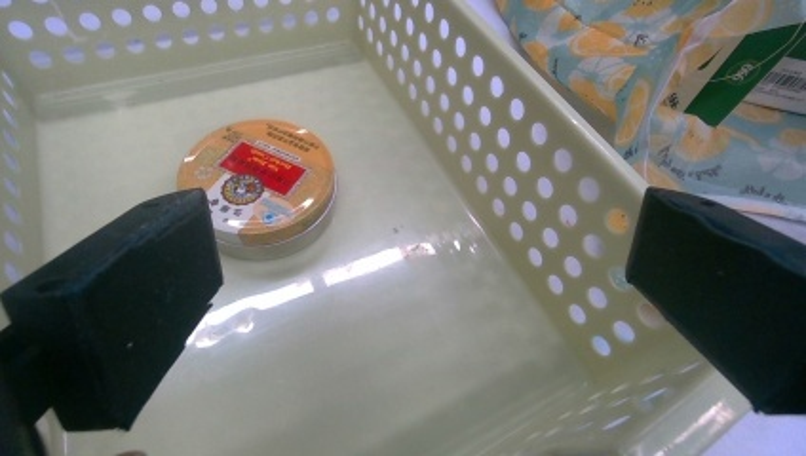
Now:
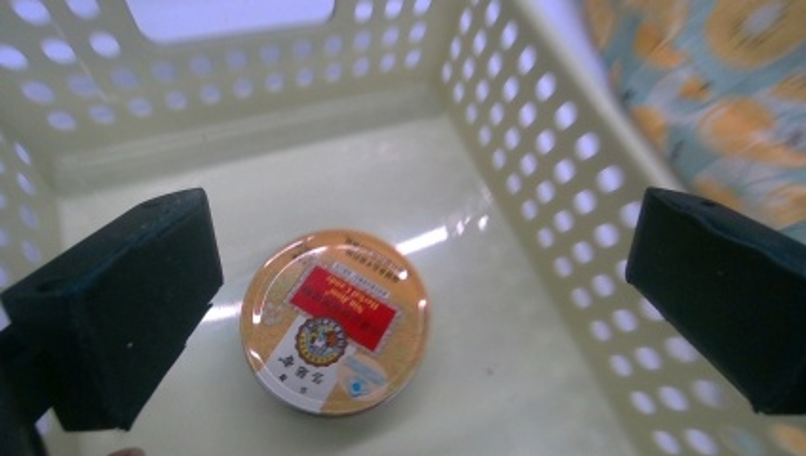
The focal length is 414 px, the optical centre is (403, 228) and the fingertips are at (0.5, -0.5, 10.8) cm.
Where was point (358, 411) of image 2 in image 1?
[270, 234]
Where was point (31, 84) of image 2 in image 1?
[15, 23]
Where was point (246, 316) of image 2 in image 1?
[182, 174]
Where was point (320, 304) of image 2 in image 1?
[243, 167]
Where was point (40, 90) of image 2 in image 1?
[23, 28]
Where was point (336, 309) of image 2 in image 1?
[256, 169]
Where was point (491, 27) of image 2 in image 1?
out of view
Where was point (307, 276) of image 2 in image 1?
[233, 149]
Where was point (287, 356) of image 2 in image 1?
[214, 198]
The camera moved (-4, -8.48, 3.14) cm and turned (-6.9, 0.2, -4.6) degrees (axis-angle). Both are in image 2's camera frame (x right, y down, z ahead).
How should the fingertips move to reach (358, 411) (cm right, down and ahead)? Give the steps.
Match in image 1: (270, 234)
Lens distortion: small
With the camera's turn undone = (270, 234) rotated by (6.9, -0.2, 4.6) degrees = (269, 173)
Disparity in y = 173 − 411 = -238 px
Pixels from centre = 173 − 228 = -55 px
Depth = (focal length × move down − pixels from centre × move ahead) ÷ disparity = (414 × (-8.48) − (-55) × 3.14) ÷ (-238) = (-3510.72 − (-172.7)) ÷ (-238) = -3338.02 ÷ (-238) = 14.0 cm
Right of the camera = (x − centre x) × depth ÷ focal length = (358 − 403) × 14.0 ÷ 414 = -1.5 cm
Down from the camera = (y − centre y) × depth ÷ focal length = (411 − 228) × 14.0 ÷ 414 = 6.2 cm
From the fingertips = (right, down, depth) − fingertips = (-1.5, 6.2, 14.0) − (0.5, -0.5, 10.8) = (-2.0, 6.7, 3.2) cm
Between the fingers? no
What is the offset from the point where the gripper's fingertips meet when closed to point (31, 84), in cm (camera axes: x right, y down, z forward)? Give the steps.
Match in image 1: (15, 23)
Lens distortion: small
With the camera's turn undone = (15, 23) rotated by (6.9, -0.2, 4.6) degrees = (4, -78)
Disparity in y = -78 − 84 = -162 px
Pixels from centre = -78 − 228 = -306 px
Depth = (focal length × move down − pixels from centre × move ahead) ÷ disparity = (414 × (-8.48) − (-306) × 3.14) ÷ (-162) = (-3510.72 − (-960.84)) ÷ (-162) = -2549.88 ÷ (-162) = 15.7 cm
Right of the camera = (x − centre x) × depth ÷ focal length = (31 − 403) × 15.7 ÷ 414 = -14.1 cm
Down from the camera = (y − centre y) × depth ÷ focal length = (84 − 228) × 15.7 ÷ 414 = -5.5 cm
From the fingertips = (right, down, depth) − fingertips = (-14.1, -5.5, 15.7) − (0.5, -0.5, 10.8) = (-14.6, -5.0, 4.9) cm
Between the fingers? no
